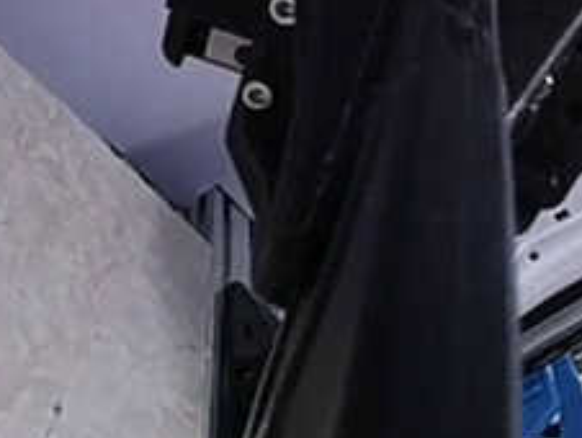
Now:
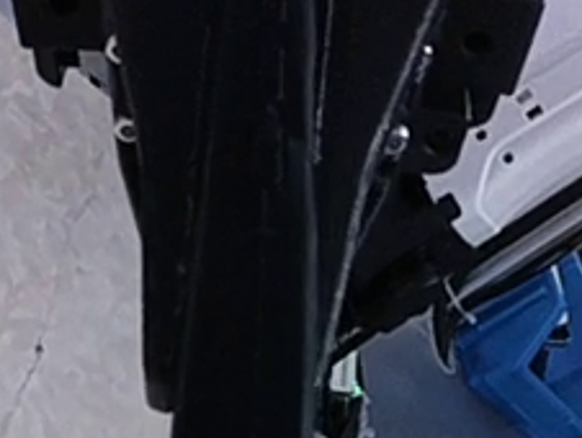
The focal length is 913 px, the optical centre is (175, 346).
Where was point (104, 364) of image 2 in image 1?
[118, 430]
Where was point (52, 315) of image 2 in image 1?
[71, 377]
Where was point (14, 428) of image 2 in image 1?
out of view
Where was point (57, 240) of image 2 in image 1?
[78, 304]
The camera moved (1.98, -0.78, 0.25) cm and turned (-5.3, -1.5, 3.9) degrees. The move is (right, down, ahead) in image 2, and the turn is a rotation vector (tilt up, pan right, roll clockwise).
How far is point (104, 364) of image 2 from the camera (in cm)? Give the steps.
Match in image 1: (118, 430)
Lens distortion: small
Without the rotation = (118, 430) rotated by (5.3, 1.5, -3.9) degrees = (145, 348)
Shift in x = 145 - 104 = 41 px
Pixels from centre = 145 - 175 = -30 px
Depth = (focal length * move right - pixels from centre * move ahead) / shift = (913 * 1.98 - (-30) * 0.25) / 41 = (1807.74 - (-7.5)) / 41 = 1815.24 / 41 = 44.3 cm
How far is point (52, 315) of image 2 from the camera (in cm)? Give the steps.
Match in image 1: (71, 377)
Lens distortion: small
Without the rotation = (71, 377) rotated by (5.3, 1.5, -3.9) degrees = (95, 299)
Shift in x = 95 - 52 = 43 px
Pixels from centre = 95 - 175 = -80 px
Depth = (focal length * move right - pixels from centre * move ahead) / shift = (913 * 1.98 - (-80) * 0.25) / 43 = (1807.74 - (-20)) / 43 = 1827.74 / 43 = 42.5 cm
